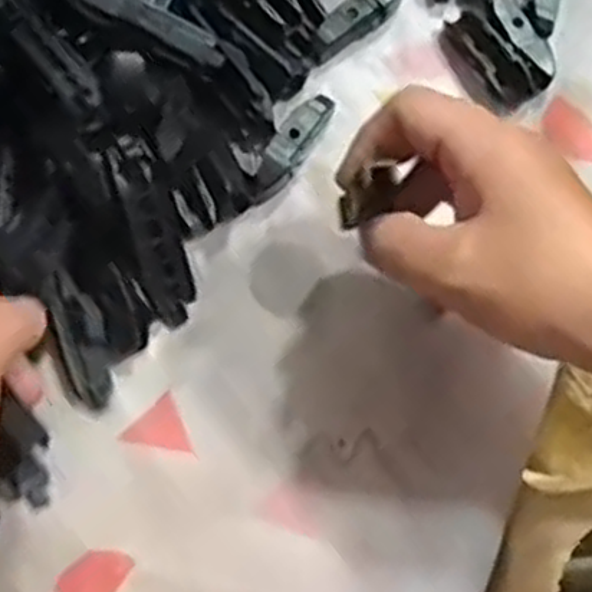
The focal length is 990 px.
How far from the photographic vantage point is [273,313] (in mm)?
408

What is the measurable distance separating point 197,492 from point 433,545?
92 mm

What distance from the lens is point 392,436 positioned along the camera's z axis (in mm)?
396

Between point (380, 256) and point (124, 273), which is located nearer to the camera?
point (380, 256)

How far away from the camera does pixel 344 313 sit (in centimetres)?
40.9

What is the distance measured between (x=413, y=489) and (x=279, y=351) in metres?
0.075

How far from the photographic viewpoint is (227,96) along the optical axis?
0.412 m

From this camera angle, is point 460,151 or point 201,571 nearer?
point 460,151

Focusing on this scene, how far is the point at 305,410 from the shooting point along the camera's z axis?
399 millimetres

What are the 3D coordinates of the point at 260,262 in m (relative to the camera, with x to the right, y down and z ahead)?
(-0.015, -0.014, 0.413)

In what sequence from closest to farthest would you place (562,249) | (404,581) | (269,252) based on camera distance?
(562,249)
(404,581)
(269,252)

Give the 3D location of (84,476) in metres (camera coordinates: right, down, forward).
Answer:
(-0.082, 0.069, 0.390)

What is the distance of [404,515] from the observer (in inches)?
15.17

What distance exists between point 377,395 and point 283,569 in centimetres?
7.5

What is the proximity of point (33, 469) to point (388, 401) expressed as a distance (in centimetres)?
14.1

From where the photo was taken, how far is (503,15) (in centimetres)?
43.0

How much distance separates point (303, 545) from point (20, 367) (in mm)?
126

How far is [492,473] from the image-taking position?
1.275 ft

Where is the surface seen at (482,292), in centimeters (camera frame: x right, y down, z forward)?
(5.7, -0.1, 30.5)

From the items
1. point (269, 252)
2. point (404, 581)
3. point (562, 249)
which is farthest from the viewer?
point (269, 252)

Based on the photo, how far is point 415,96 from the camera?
1.063 feet
